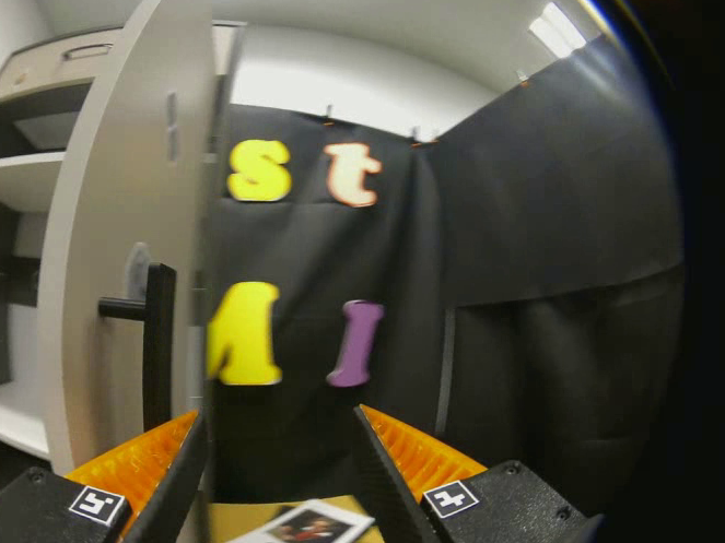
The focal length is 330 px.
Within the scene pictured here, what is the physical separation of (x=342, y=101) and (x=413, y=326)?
855 millimetres

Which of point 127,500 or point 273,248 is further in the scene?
point 273,248

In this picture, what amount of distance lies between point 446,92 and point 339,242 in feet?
3.14

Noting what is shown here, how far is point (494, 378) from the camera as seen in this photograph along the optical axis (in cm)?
85.7

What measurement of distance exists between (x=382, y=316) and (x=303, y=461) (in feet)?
1.79

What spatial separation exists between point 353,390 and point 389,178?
72.9cm

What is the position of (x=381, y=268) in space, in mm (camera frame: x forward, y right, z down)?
(955, 55, -11)

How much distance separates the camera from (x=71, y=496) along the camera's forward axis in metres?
0.04

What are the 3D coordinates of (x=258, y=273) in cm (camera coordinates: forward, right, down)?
(81.7, -26.3, 0.5)

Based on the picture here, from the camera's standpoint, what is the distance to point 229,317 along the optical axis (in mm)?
772

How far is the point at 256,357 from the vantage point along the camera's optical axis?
78.5 centimetres

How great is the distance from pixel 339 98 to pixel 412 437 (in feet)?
3.73

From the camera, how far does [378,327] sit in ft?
3.16

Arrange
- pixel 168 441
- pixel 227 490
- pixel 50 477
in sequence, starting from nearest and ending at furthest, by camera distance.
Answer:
1. pixel 50 477
2. pixel 168 441
3. pixel 227 490

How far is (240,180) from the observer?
825 millimetres

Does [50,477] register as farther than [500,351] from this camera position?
No

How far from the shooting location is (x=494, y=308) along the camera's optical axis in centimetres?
89.9

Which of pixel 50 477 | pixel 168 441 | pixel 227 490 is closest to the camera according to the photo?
pixel 50 477

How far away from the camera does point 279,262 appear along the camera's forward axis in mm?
838

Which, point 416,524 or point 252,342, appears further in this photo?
point 252,342

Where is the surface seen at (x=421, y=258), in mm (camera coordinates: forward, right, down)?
(1008, 185, -48)

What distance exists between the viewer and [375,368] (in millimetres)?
945

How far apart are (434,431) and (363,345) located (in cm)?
45.3
